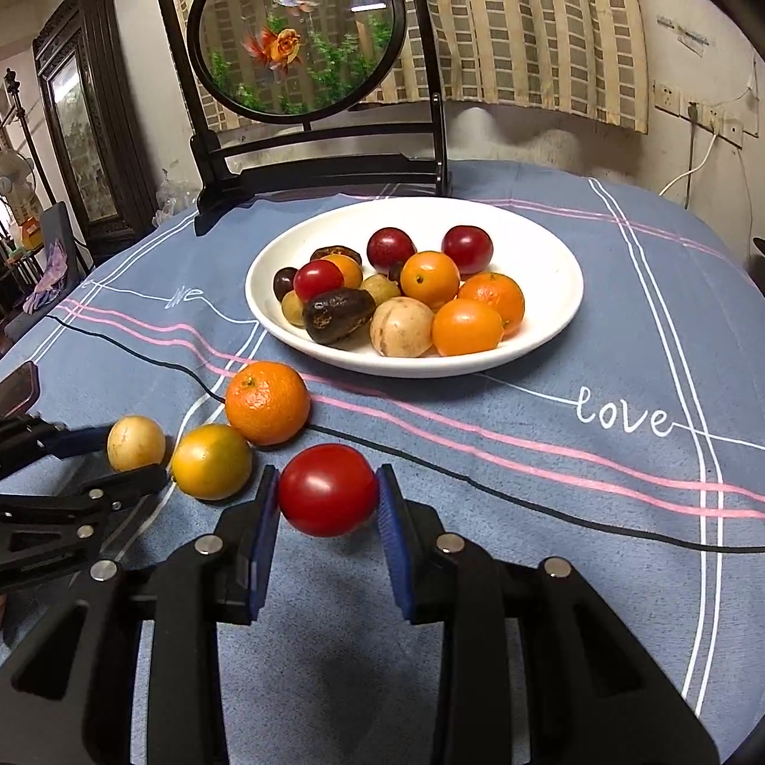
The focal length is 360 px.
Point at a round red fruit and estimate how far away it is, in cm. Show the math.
Pixel: (327, 489)
Edges: (314, 446), (341, 536)
Apparent span = √((341 − 314)² + (536 − 446)²) = 94 px
Real span ≈ 3.1 cm
Depth = focal length × real span / apparent span = 360 × 3.1 / 94 = 11.9 cm
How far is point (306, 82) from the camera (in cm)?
33.4
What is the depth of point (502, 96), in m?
0.60
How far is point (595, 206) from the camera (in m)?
0.31
